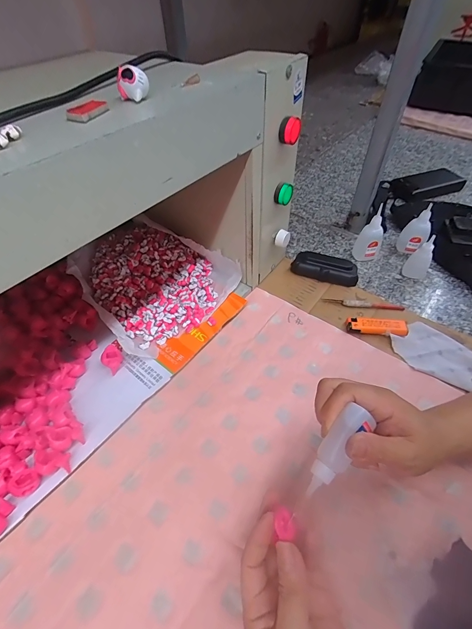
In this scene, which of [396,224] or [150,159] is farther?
[396,224]

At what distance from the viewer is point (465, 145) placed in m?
0.803

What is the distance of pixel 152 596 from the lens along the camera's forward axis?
0.255 m

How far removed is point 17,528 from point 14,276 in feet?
0.834

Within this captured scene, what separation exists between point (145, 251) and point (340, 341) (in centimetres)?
32.5

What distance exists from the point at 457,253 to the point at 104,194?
0.560m

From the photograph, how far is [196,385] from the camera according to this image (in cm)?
38.0

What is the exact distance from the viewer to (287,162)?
38.7cm

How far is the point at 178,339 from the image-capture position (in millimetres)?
414

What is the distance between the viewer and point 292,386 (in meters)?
0.386

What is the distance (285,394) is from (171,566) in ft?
0.674

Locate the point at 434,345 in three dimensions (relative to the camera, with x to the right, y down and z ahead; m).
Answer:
(0.266, 0.042, 0.408)

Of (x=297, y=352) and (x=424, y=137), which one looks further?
(x=424, y=137)

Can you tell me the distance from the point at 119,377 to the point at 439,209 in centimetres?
65.2

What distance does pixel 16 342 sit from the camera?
1.207 feet

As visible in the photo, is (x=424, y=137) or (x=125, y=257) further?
(x=424, y=137)

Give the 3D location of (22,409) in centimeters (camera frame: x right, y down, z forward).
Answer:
(-23.9, 10.6, 33.2)

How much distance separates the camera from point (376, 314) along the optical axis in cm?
45.5

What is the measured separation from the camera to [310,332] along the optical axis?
434 millimetres

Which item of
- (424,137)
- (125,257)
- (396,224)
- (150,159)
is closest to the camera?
(150,159)

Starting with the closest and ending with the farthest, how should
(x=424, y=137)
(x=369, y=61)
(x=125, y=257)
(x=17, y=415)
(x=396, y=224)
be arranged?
(x=17, y=415)
(x=125, y=257)
(x=396, y=224)
(x=424, y=137)
(x=369, y=61)

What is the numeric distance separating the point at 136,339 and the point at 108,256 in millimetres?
158

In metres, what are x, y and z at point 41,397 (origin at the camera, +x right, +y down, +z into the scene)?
(-0.227, 0.097, 0.347)
